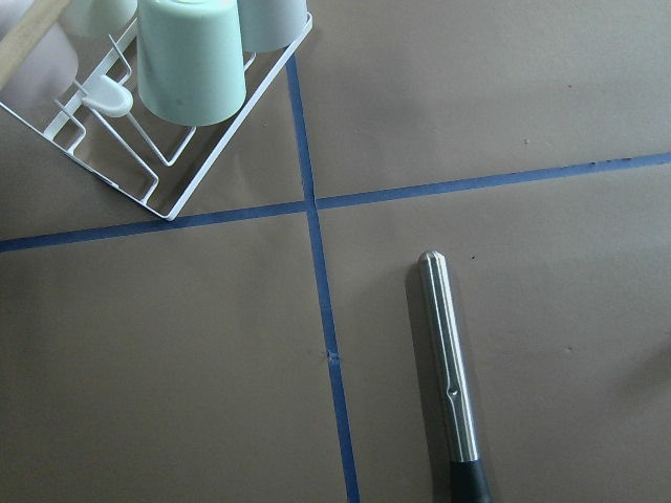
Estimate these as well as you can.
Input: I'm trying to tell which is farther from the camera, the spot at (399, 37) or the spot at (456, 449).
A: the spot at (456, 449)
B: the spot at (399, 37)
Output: B
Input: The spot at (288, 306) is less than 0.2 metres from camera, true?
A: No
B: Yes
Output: A
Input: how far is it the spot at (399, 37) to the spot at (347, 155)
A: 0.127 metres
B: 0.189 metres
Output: A
